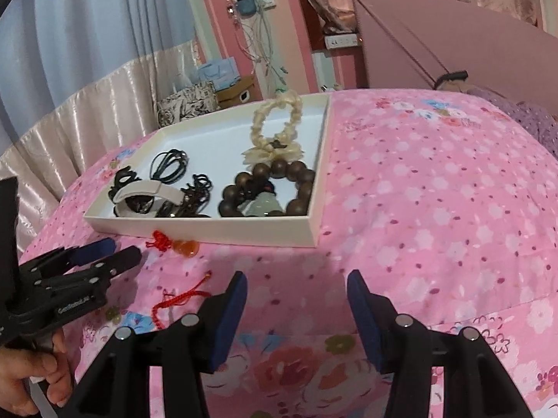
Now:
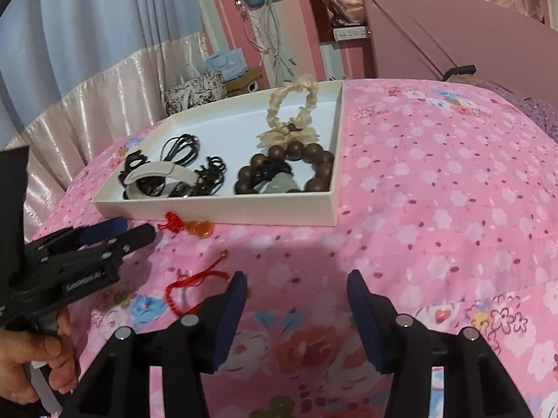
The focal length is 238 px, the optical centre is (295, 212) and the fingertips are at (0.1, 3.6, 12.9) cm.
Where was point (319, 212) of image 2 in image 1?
[299, 234]
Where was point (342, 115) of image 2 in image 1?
[326, 130]
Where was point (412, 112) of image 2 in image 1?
[399, 125]
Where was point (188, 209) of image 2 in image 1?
[174, 228]
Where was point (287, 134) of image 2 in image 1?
[272, 151]
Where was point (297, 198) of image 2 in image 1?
[276, 221]
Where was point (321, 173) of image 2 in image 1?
[302, 194]
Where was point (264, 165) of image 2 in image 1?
[248, 184]
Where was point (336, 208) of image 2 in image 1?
[316, 229]
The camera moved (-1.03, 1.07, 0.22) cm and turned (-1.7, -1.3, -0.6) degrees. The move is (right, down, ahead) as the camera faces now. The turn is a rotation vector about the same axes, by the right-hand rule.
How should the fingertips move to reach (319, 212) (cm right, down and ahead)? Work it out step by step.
Same point in image 1: (299, 234)
Lens distortion: small
Corrected for the turn = (299, 234) rotated by (1.7, 1.3, 0.6) degrees = (304, 227)
Shift in x = 304 − 319 = -15 px
Pixels from centre = 304 − 295 = 9 px
Depth = (focal length × move right − pixels from centre × move ahead) / shift = (238 × (-1.03) − 9 × 0.22) / (-15) = (-245.14 − 1.98) / (-15) = -247.12 / (-15) = 16.5 cm
Right of the camera = (x − centre x) × depth / focal length = (319 − 295) × 16.5 / 238 = 1.7 cm
Down from the camera = (y − centre y) × depth / focal length = (212 − 212) × 16.5 / 238 = 0.0 cm
Offset = (right, down, depth) − fingertips = (1.7, 0.0, 16.5) − (0.1, 3.6, 12.9) = (1.6, -3.6, 3.6) cm
Between the fingers? no
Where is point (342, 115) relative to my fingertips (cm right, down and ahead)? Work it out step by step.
Same point in image 1: (326, 130)
Lens distortion: small
Corrected for the turn = (326, 130) rotated by (1.7, 1.3, 0.6) degrees = (333, 122)
Shift in x = 333 − 342 = -9 px, too small to triangulate
Depth by eye ≈ 21.7 cm
Right of the camera ≈ 4.6 cm
Down from the camera ≈ -9.5 cm
Offset = (right, down, depth) − fingertips = (4.6, -9.5, 21.7) − (0.1, 3.6, 12.9) = (4.5, -13.1, 8.8) cm
Between the fingers? no
